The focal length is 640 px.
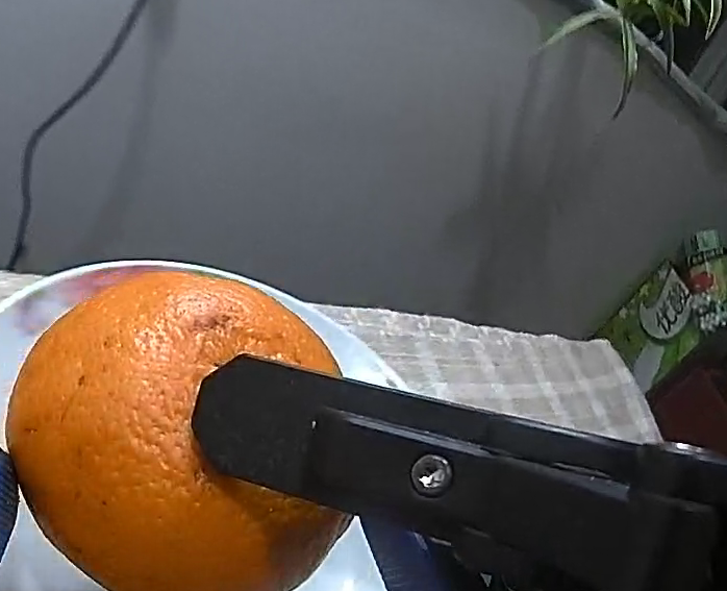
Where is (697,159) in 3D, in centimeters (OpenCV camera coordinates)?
(39.7, -14.8, 66.2)

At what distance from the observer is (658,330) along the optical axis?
787 millimetres

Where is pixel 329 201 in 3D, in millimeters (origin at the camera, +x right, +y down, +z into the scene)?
(-26, -73, 500)

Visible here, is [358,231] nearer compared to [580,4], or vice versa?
[580,4]

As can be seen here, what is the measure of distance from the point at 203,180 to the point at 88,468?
36.6 centimetres

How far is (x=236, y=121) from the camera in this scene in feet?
1.353

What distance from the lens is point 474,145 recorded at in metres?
0.514

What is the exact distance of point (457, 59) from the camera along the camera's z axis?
443 millimetres

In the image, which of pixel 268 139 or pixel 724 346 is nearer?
pixel 268 139

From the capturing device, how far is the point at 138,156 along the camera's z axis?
1.314ft

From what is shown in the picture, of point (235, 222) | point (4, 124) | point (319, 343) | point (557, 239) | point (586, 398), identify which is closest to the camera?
point (319, 343)

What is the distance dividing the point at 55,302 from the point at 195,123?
0.826 feet

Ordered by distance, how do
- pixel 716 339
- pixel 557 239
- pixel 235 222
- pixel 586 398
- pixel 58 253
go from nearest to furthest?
pixel 586 398 < pixel 58 253 < pixel 235 222 < pixel 557 239 < pixel 716 339

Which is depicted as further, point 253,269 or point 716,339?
point 716,339

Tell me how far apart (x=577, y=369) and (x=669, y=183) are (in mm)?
378

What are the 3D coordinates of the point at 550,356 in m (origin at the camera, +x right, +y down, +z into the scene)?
(0.121, 0.038, 0.398)

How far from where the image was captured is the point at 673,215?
0.724 metres

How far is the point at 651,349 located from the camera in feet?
2.597

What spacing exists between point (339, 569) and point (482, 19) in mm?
374

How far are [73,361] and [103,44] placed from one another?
0.298m

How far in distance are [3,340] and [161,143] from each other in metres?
0.271

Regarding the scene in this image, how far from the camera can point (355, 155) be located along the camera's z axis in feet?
1.558

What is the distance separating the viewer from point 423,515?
7.8cm
